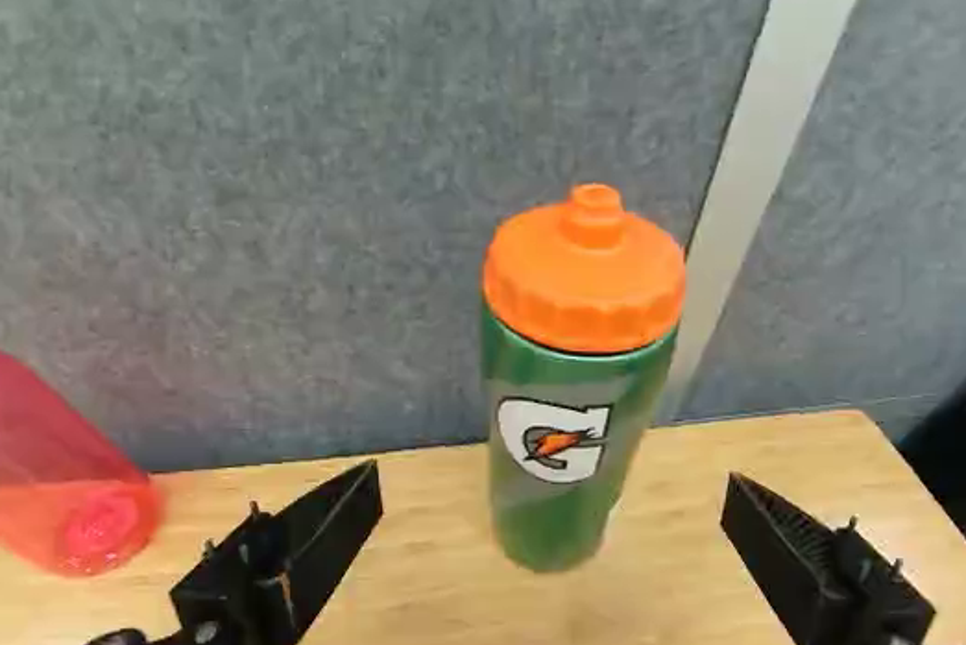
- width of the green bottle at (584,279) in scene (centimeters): 7
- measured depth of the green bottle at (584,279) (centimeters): 13
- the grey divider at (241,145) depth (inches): 8
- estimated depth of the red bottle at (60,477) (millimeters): 207
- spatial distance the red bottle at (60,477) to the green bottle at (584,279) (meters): 0.27
